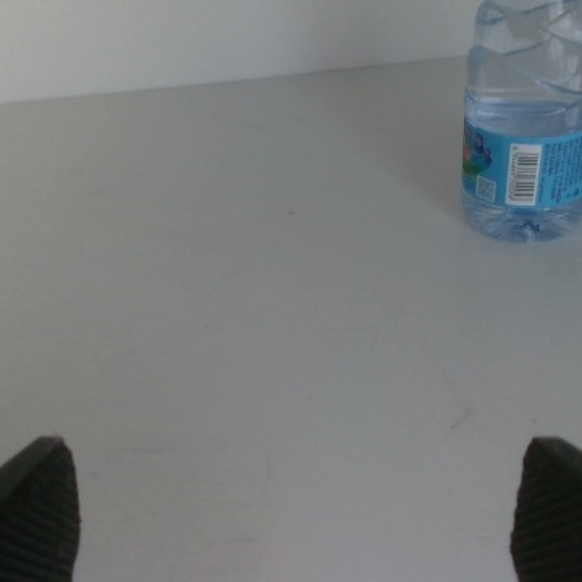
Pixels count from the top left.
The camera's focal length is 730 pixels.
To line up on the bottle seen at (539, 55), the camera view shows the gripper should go up.
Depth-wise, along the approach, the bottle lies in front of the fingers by 0.243 m.
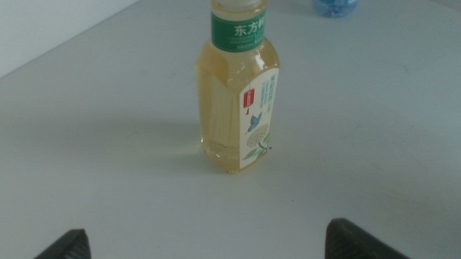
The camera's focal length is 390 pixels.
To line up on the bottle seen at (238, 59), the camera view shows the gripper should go up.
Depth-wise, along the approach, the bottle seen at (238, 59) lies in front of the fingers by 0.187 m.
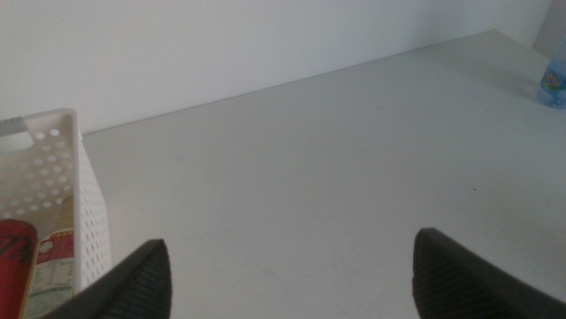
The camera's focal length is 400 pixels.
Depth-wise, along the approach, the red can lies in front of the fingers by 0.271 m.
